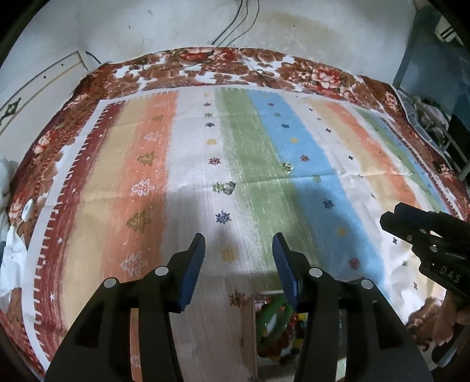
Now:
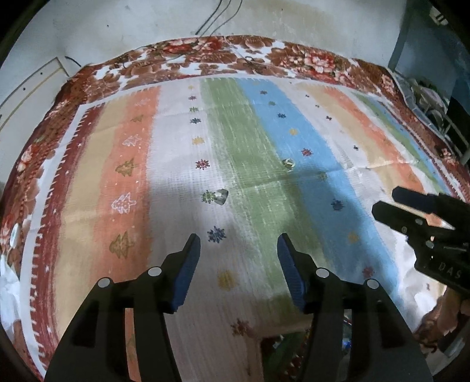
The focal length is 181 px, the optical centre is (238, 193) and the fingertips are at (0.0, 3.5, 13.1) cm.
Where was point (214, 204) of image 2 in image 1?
[222, 194]
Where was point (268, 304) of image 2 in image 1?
[263, 279]
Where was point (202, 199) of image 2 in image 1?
[212, 189]
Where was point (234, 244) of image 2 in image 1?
[237, 226]
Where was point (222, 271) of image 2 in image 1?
[225, 248]
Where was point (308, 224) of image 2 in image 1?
[301, 217]
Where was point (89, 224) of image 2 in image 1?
[108, 203]
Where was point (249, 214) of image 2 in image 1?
[251, 203]
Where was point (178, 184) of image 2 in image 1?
[192, 175]
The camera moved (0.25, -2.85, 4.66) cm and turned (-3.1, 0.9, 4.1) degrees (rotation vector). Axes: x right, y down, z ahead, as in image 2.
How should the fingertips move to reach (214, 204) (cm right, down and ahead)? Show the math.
Match in image 1: (222, 194)
Lens distortion: small
Without the rotation = (222, 194) rotated by (3.1, -0.9, -4.1) degrees = (219, 185)
Parallax in y = 185 - 204 = -19 px
Pixels from centre = 185 - 193 = -8 px
Depth = (focal length × move down - pixels from centre × move ahead) / parallax = (181 × (-2.85) - (-8) × 4.66) / (-19) = (-515.85 - (-37.28)) / (-19) = -478.57 / (-19) = 25.2 cm
Right of the camera = (x - centre x) × depth / focal length = (214 - 238) × 25.2 / 181 = -3.3 cm
Down from the camera = (y - centre y) × depth / focal length = (204 - 193) × 25.2 / 181 = 1.5 cm
Offset = (right, down, depth) - fingertips = (-3.3, 1.5, 25.2) - (0.0, 3.5, 13.1) = (-3.3, -2.0, 12.1) cm
Between the fingers? no
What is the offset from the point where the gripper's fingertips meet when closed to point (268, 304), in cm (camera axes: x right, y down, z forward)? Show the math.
Match in image 1: (263, 279)
Lens distortion: too large to triangulate
Depth ≈ 17.7 cm
Right of the camera ≈ 3.5 cm
Down from the camera ≈ 12.7 cm
Offset = (right, down, depth) - fingertips = (3.5, 12.7, 17.7) - (0.0, 3.5, 13.1) = (3.5, 9.2, 4.6) cm
Between the fingers? no
